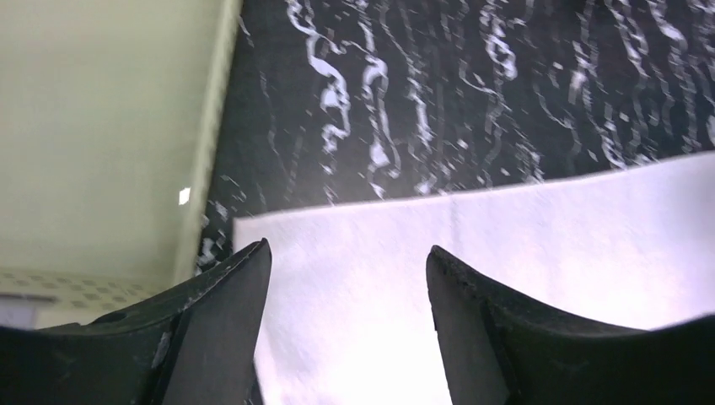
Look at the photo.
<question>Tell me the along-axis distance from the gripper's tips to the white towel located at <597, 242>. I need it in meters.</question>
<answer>Approx. 0.118m</answer>
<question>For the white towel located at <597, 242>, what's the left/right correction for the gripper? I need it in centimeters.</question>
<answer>Right 24.0cm</answer>
